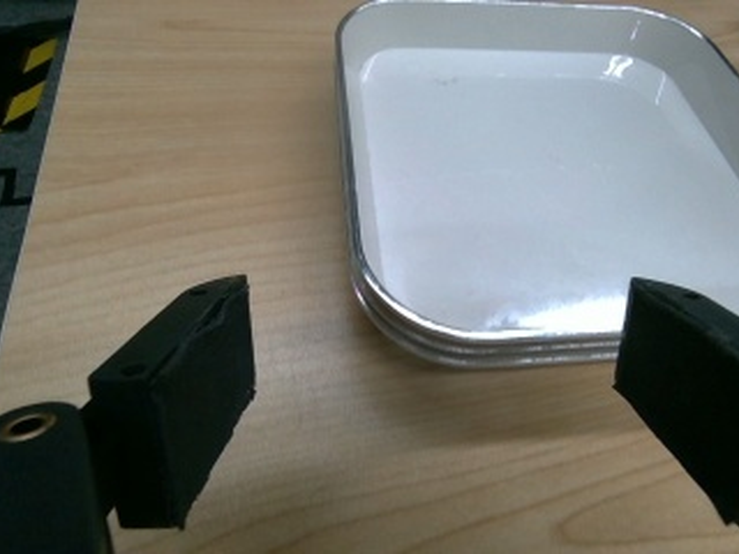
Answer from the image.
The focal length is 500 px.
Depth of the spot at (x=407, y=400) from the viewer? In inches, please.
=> 5
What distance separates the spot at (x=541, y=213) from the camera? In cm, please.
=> 17
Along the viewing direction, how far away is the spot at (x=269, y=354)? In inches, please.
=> 6
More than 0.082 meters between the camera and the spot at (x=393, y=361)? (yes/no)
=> Yes.
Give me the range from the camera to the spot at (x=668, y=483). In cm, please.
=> 13
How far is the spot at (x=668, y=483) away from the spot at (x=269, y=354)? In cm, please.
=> 11
